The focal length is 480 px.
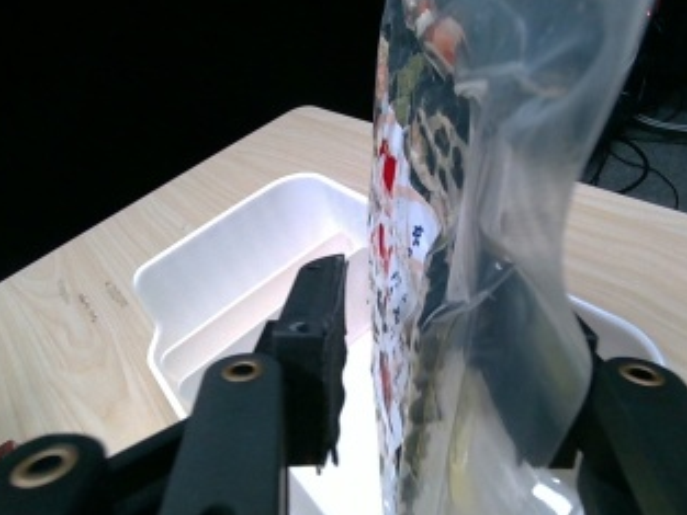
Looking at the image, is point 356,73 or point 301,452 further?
point 356,73

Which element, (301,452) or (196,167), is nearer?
(301,452)

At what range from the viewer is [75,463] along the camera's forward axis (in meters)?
0.06

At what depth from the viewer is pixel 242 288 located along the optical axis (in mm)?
306

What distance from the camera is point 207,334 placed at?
10.22 inches

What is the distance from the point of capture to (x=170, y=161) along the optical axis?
1.15 metres

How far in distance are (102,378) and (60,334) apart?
8.3 centimetres

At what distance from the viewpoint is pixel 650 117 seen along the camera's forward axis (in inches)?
58.61

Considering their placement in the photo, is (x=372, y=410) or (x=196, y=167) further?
(x=196, y=167)

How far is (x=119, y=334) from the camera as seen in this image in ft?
1.25

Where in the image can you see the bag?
(429, 215)

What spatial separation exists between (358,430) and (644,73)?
1.61 meters

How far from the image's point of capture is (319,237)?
0.32 metres

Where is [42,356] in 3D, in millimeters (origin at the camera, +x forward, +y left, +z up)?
(388, 238, -78)

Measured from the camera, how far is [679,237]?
0.30 meters

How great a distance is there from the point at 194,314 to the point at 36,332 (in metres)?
0.21

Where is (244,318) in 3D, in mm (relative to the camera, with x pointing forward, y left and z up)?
(264, 54, -34)

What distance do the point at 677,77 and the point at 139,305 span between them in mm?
1705
